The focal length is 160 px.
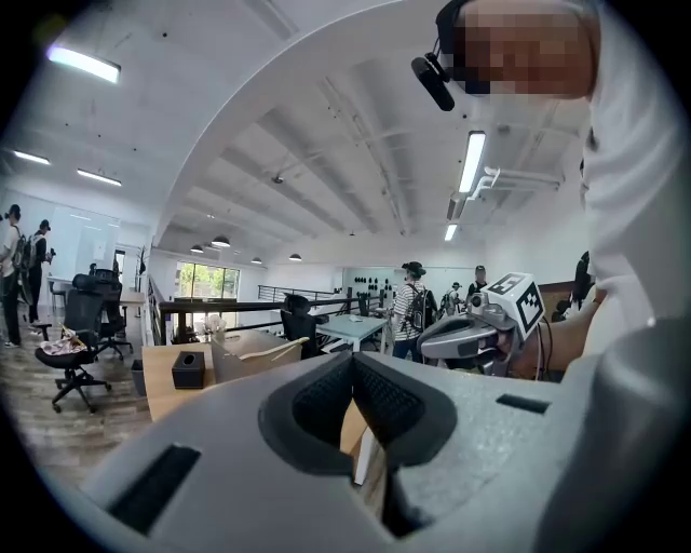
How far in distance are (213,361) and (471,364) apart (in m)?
0.83

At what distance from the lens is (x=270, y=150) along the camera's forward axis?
252.5 cm

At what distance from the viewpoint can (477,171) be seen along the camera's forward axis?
63.94 inches

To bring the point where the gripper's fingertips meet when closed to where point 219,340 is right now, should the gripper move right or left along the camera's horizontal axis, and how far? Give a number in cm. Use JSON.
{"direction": "left", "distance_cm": 56.4}

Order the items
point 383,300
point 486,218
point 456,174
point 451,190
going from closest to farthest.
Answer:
1. point 456,174
2. point 451,190
3. point 486,218
4. point 383,300

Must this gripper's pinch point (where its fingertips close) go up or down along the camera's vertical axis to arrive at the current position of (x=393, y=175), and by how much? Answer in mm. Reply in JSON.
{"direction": "up", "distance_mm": 1972}

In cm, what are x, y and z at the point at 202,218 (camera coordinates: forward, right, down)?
(455.6, -519.2, -198.0)

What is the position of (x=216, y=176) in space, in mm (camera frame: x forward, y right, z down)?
(3013, -3207, -2391)

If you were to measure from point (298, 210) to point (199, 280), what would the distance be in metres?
5.48

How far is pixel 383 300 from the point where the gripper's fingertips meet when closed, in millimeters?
6346

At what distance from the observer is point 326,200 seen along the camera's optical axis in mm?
4501

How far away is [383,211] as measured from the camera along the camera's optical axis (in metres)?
4.73

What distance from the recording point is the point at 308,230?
6.46 m

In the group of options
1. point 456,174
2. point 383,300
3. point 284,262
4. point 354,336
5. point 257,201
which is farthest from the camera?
point 284,262

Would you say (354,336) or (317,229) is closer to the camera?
(354,336)

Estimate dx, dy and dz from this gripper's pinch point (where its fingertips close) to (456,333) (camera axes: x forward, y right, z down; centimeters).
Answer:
(8.0, 13.9, 2.7)

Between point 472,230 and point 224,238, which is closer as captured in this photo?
point 224,238

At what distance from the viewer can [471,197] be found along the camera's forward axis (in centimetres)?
217.2

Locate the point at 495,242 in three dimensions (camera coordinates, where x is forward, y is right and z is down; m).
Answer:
(4.004, 4.594, -0.975)

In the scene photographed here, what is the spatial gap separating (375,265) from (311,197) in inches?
128.11

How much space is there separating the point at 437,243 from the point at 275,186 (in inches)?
212.58

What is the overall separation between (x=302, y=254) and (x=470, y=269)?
6473 mm

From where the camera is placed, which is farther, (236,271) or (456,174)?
(236,271)

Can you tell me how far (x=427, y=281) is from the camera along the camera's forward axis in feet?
17.70

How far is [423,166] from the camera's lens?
8.393 ft

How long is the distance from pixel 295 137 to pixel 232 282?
21.366 ft

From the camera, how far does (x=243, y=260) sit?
6.29 metres
